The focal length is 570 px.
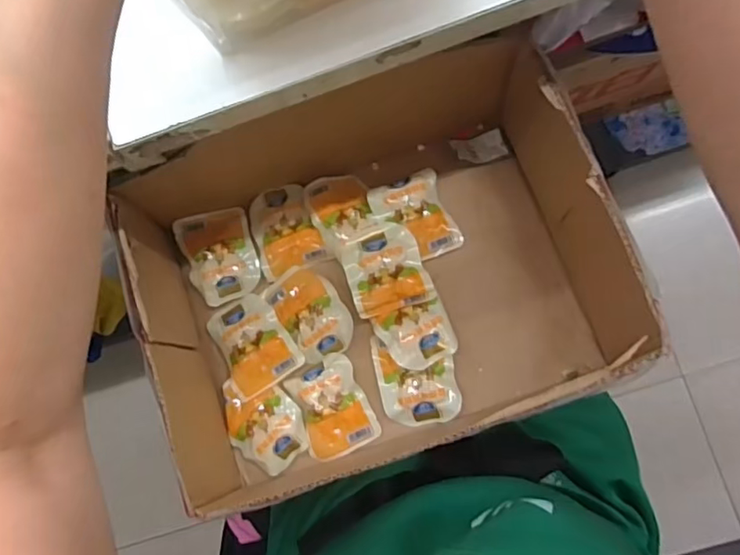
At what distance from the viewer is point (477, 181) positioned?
1.943ft

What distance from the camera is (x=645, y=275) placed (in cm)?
41.9

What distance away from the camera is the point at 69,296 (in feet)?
0.740

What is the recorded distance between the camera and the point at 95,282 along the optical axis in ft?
0.811

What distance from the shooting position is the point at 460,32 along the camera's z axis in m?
0.346

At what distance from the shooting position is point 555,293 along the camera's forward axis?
56.7 centimetres

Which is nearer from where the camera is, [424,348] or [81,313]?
[81,313]

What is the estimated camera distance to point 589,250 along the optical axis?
505mm

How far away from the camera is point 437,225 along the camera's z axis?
571mm

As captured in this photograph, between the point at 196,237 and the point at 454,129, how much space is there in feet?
0.947

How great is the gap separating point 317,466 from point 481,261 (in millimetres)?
256

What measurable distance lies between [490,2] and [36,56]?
0.825 feet

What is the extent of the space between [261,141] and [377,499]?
327 mm

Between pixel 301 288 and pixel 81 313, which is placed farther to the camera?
pixel 301 288

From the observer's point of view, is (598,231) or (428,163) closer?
(598,231)

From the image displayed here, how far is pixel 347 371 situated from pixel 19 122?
395 mm

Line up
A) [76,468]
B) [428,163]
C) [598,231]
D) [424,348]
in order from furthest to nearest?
[428,163]
[424,348]
[598,231]
[76,468]

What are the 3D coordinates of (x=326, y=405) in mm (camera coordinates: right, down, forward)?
(-42, 120, 532)

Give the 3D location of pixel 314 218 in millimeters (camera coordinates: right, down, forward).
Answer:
(-56, -58, 566)

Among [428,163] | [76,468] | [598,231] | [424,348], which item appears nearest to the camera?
[76,468]

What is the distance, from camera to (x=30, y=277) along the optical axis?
0.201 meters

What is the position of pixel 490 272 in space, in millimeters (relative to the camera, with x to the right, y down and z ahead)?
(118, -5, 578)

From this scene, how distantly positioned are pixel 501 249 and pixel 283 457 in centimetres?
29.5
